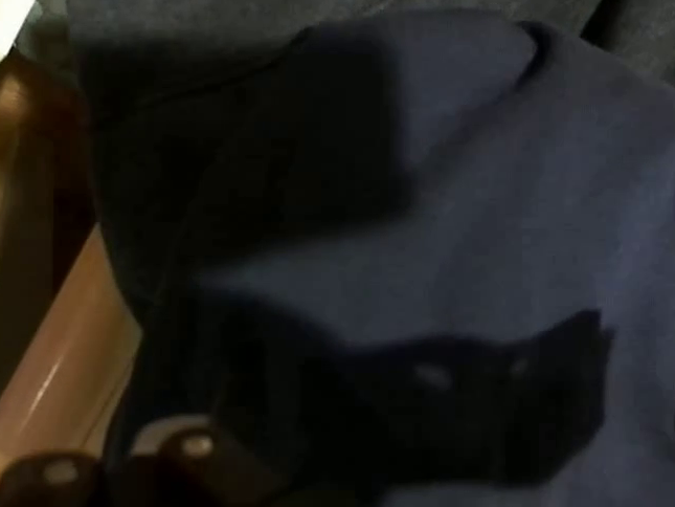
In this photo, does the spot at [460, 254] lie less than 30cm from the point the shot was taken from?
Yep
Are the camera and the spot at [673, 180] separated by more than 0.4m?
Nope
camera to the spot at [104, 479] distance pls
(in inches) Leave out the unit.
4.3
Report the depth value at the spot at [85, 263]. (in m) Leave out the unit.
0.243
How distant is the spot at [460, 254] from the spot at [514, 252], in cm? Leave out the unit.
1.2
